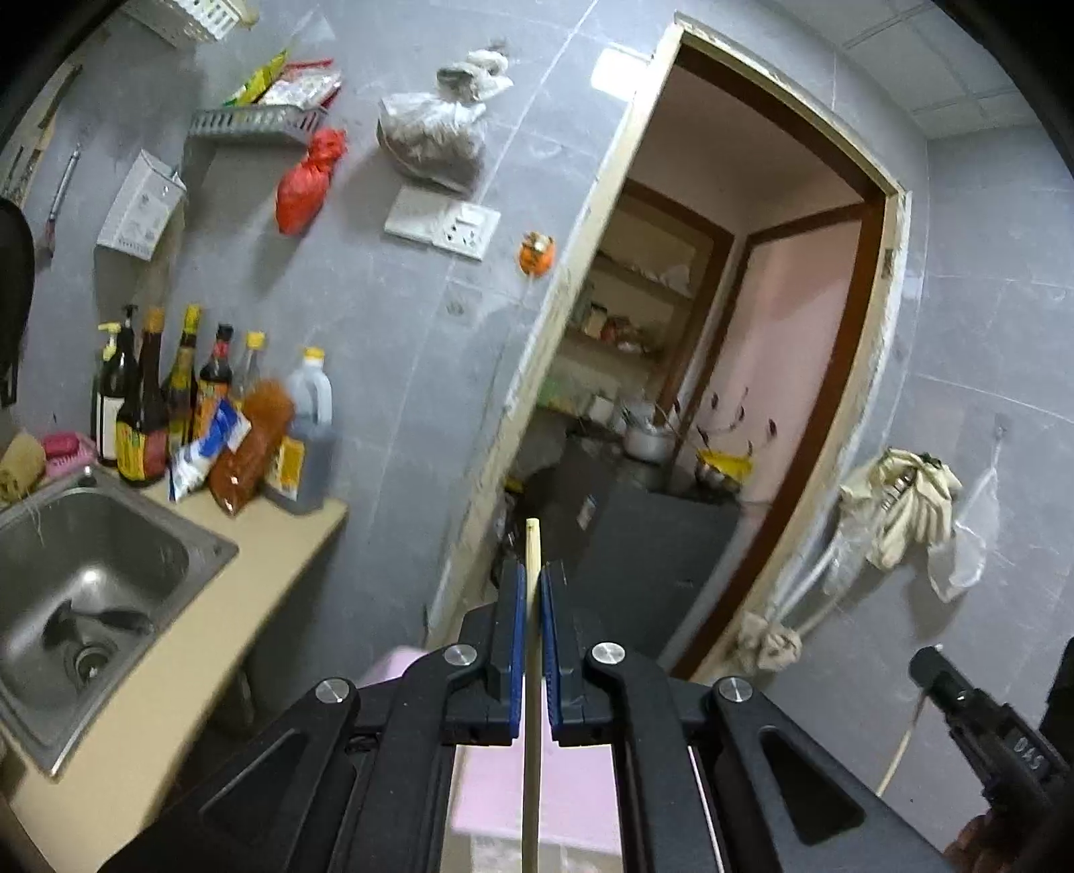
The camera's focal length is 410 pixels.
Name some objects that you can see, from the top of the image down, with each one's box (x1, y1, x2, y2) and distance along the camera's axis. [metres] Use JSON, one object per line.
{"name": "red plastic bag", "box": [276, 128, 347, 235], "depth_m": 0.450}
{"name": "white wall socket", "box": [385, 186, 501, 261], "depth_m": 0.552}
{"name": "dark glass bottle", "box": [162, 304, 201, 457], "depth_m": 0.484}
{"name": "dark glass bottle", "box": [193, 324, 234, 439], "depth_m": 0.535}
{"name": "clear plastic jug", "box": [264, 347, 336, 514], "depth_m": 0.559}
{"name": "brown plastic bag", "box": [209, 380, 295, 516], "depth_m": 0.495}
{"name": "blue white packet", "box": [168, 398, 251, 502], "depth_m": 0.467}
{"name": "silver metal pot", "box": [623, 420, 676, 465], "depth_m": 1.425}

